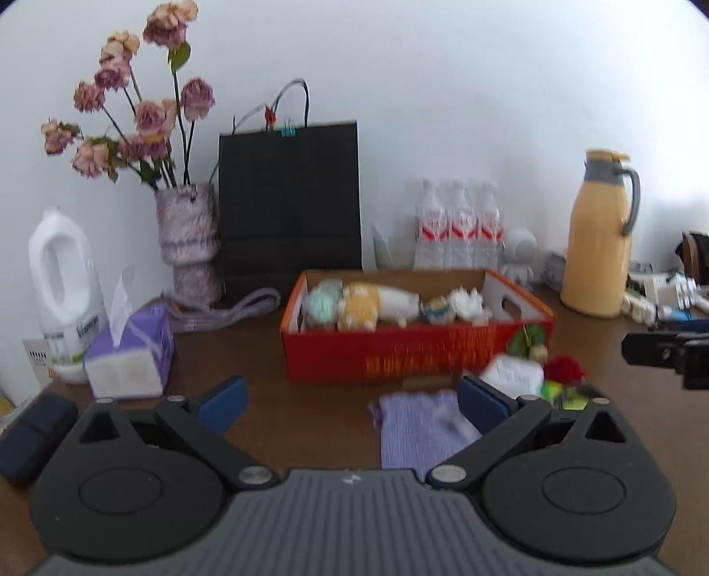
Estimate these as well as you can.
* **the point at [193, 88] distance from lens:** 16.1 inches.
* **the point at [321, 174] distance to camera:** 20.7 inches.
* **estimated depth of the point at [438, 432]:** 10.6 inches.
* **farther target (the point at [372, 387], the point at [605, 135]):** The point at [605, 135].
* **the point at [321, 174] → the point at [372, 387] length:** 14.0 inches.
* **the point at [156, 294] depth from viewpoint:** 27.1 inches.
